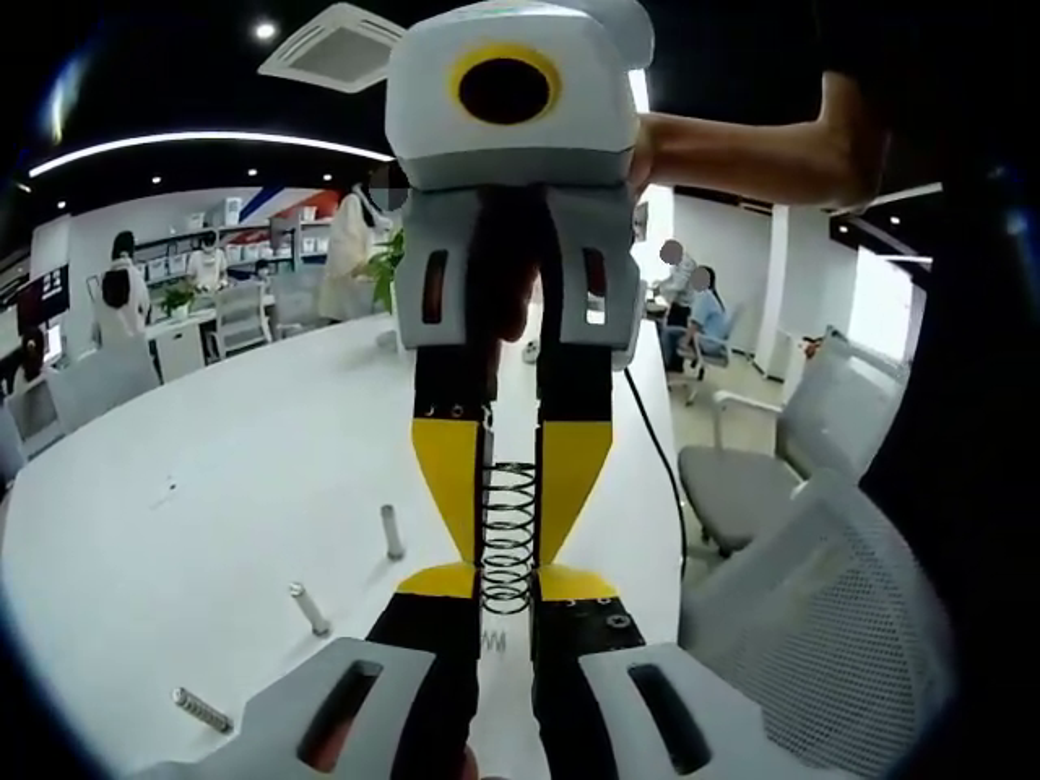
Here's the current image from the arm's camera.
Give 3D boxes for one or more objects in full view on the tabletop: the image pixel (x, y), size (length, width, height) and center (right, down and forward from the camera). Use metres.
silver metal bolt: [395, 548]; [0.015, 0.007, 0.054]; [-0.108, 0.124, 0.258] m

